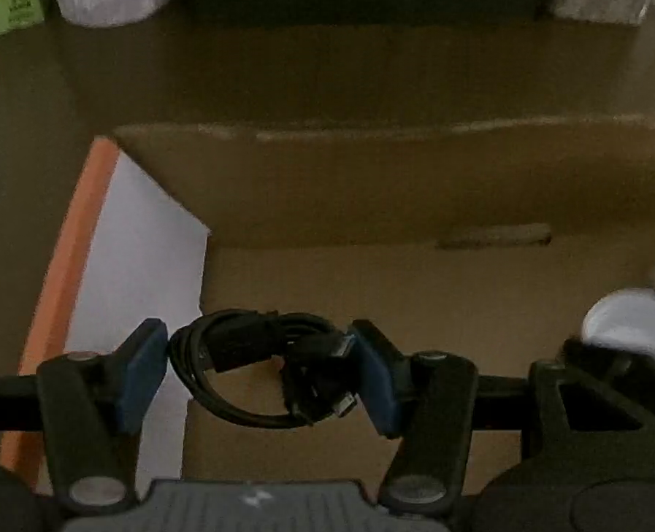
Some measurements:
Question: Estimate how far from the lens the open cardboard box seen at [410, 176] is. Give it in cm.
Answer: It's 21.7 cm away.

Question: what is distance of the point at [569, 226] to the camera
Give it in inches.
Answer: That's 9.8 in.

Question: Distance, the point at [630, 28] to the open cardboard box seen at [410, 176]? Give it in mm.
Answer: Around 310 mm, point to point.

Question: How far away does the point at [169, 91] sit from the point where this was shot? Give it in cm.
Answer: 32.3 cm, roughly.

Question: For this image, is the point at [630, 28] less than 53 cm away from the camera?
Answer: yes

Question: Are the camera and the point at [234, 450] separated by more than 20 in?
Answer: no

